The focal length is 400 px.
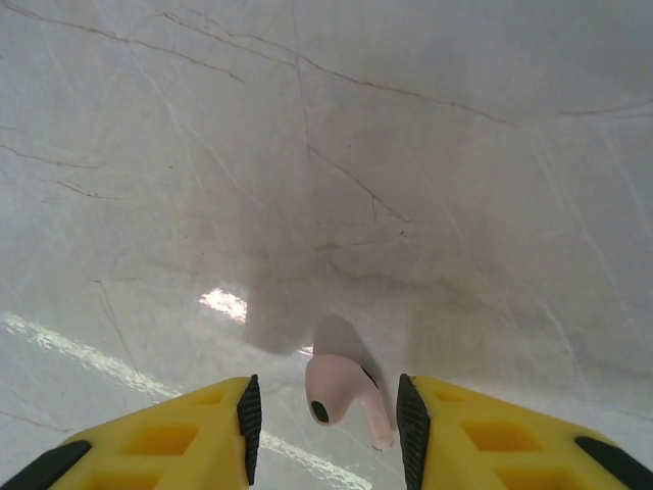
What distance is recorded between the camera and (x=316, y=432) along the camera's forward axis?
0.367ft

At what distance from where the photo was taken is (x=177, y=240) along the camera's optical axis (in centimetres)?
9.8

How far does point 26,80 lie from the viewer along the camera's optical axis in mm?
91

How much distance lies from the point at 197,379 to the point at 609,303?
10.4 cm

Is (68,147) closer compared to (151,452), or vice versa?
(151,452)

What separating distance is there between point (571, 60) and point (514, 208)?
0.095ft

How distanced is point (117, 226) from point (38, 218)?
2.3 cm

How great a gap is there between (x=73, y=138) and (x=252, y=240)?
48 mm

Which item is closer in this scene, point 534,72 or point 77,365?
point 534,72

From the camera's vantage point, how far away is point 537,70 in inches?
2.93

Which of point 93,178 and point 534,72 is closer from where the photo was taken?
point 534,72

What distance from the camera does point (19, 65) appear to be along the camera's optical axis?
0.09 m

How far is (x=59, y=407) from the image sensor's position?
0.12m

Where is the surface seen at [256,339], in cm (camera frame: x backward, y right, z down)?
(-10.4, -1.7, 2.4)

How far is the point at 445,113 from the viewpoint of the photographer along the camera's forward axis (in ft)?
0.26

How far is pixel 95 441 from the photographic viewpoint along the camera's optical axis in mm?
63

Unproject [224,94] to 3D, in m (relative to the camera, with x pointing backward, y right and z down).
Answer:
(-0.085, -0.021, -0.032)

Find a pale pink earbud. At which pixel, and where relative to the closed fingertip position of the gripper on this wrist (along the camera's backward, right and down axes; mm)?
(342, 393), offset (3, 3, -2)
